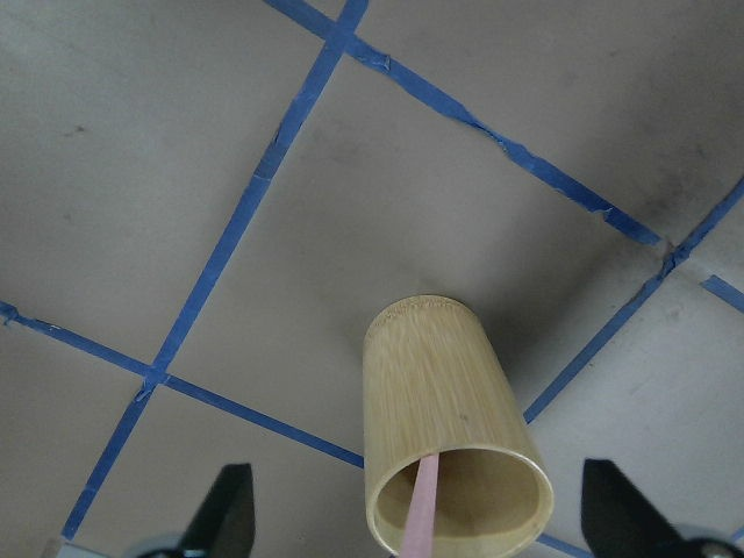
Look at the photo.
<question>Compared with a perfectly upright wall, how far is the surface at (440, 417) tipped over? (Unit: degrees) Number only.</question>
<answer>1</answer>
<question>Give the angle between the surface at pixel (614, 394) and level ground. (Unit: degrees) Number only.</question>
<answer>0</answer>
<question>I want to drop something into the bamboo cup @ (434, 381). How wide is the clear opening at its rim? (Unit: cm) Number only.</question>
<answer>8</answer>
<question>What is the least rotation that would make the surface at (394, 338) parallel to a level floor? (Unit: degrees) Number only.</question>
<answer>90</answer>
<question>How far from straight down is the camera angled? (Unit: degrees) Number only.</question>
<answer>27</answer>
